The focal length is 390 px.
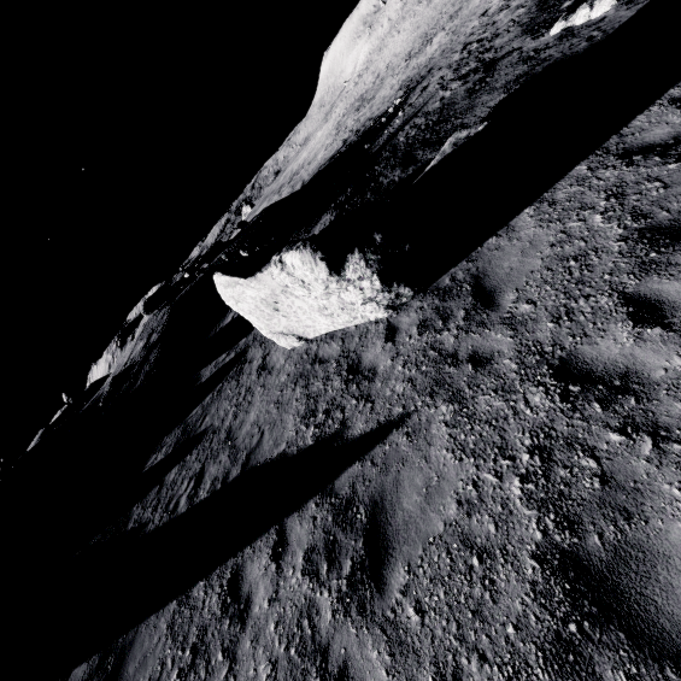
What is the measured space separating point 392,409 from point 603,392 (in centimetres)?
296

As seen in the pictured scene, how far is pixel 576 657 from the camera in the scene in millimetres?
2839

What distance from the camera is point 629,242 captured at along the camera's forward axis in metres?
4.83

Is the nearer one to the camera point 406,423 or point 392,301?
point 406,423

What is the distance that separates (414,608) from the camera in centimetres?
394

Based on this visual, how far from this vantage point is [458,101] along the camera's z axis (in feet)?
50.8

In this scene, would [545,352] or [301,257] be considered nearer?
[545,352]

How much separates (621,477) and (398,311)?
502 centimetres

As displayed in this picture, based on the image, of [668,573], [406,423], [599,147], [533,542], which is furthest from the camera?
[599,147]

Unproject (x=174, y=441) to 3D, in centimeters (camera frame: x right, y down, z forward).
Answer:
(-509, 313, 1208)

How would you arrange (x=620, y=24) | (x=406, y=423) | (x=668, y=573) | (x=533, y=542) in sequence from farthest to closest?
(x=620, y=24), (x=406, y=423), (x=533, y=542), (x=668, y=573)

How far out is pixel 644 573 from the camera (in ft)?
9.38

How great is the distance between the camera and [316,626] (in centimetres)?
463

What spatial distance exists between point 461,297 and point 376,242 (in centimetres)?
182

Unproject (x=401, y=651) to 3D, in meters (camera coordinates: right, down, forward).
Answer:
(0.61, 3.08, 3.76)

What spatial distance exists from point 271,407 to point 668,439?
7388 mm

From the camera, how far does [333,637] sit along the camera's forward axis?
14.4ft

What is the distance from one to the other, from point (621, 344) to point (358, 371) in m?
4.37

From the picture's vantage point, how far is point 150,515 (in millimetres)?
9872

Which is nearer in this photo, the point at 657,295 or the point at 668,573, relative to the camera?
the point at 668,573

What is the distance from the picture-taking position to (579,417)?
3939 mm

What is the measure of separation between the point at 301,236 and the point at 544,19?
1237cm

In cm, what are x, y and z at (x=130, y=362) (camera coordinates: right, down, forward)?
(-1165, 123, 2209)
